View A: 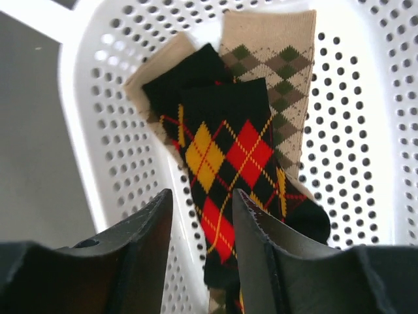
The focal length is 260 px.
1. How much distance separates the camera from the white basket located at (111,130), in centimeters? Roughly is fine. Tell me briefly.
That's 18 cm.
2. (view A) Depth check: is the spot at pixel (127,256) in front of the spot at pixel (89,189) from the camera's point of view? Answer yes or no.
yes
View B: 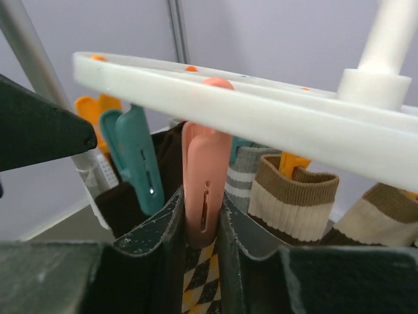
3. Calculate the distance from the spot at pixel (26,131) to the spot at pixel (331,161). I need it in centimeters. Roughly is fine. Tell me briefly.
It comes to 13 cm.
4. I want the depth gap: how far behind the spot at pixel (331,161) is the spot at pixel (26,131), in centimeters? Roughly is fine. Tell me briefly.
Close to 4 cm.
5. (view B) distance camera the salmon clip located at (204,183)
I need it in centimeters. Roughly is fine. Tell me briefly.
11 cm from the camera.
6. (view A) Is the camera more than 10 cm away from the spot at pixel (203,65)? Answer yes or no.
yes
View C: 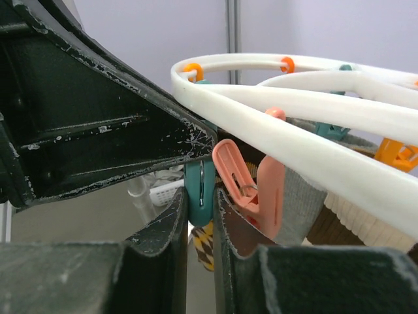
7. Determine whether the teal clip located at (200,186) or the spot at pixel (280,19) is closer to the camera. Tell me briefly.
That's the teal clip located at (200,186).
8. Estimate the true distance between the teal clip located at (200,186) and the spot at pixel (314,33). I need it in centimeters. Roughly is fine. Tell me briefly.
About 50 cm, straight-line.
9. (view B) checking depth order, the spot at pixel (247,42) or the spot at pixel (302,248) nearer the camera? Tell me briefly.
The spot at pixel (302,248) is closer.
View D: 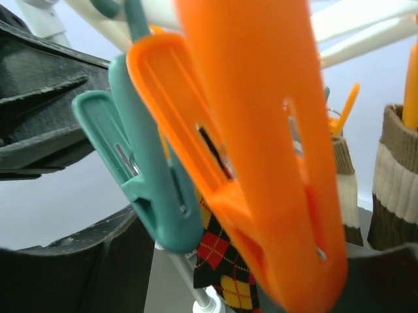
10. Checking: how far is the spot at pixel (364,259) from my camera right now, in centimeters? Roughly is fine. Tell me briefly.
It's 4 cm away.
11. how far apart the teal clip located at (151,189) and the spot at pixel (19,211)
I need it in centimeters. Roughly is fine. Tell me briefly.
Straight line: 73 cm.
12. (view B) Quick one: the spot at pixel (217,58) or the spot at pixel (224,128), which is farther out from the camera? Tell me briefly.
The spot at pixel (217,58) is further away.
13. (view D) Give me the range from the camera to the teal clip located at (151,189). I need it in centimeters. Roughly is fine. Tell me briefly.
Somewhere near 7 cm.
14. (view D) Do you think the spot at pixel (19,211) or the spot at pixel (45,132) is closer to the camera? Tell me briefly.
The spot at pixel (45,132) is closest.
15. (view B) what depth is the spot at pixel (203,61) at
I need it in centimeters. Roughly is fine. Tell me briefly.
71 cm.
